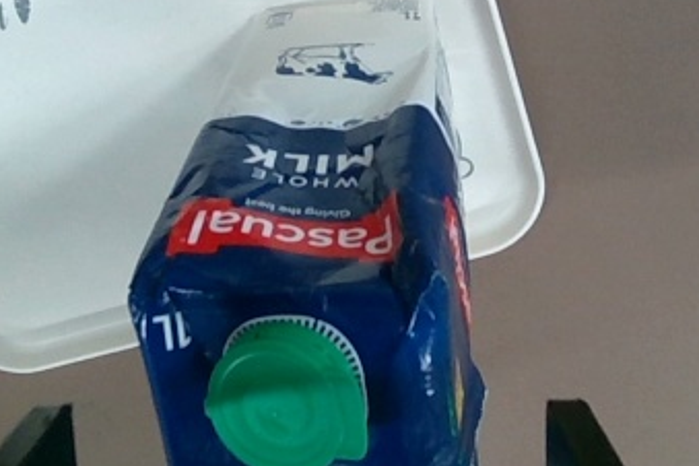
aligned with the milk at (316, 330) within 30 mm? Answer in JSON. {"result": true}
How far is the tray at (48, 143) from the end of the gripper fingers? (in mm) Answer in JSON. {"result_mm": 251}
